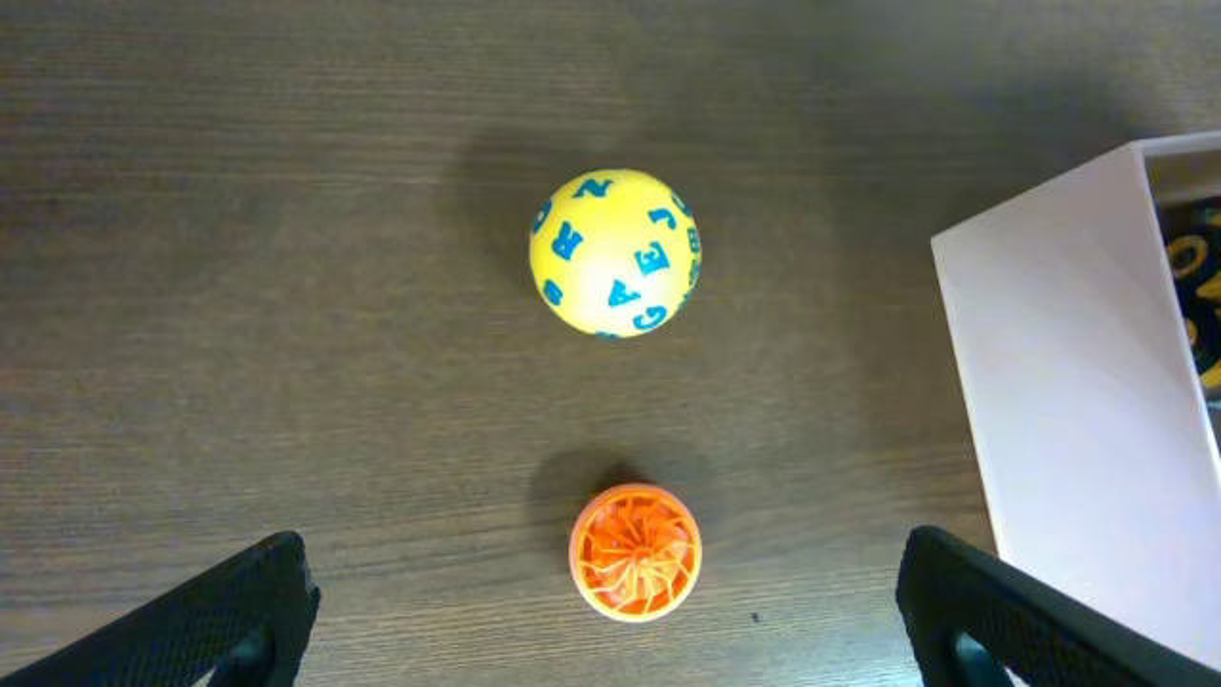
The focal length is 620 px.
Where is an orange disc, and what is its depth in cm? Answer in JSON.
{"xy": [634, 544], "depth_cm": 23.6}
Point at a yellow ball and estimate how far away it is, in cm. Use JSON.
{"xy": [617, 256], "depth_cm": 21.6}
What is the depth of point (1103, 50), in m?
0.336
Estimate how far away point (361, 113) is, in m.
0.276
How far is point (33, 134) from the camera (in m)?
0.256
